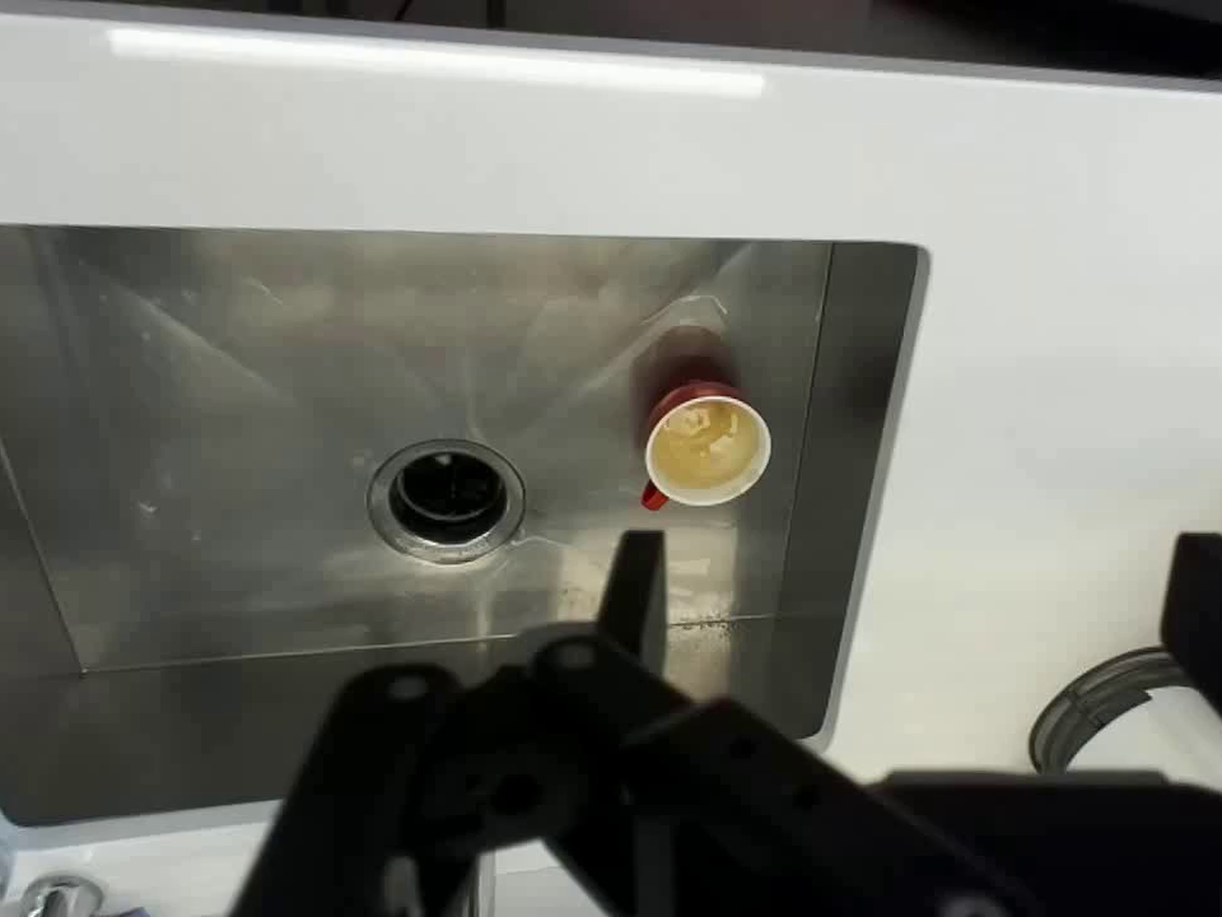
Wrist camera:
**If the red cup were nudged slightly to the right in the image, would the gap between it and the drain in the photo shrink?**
no

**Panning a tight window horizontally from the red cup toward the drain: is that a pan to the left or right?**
left

